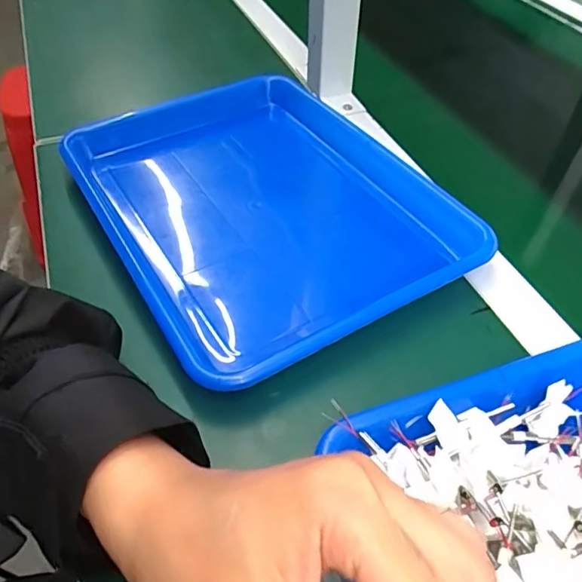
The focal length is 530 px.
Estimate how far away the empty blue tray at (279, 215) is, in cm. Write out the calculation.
Endpoints: (188, 377), (485, 222)
True span ≈ 28.6 cm
Span in the image = √((485 - 188)² + (377 - 222)²) = 335 px
Distance = focal length · true span / span in the image = 530 · 28.6 / 335 = 45.2 cm
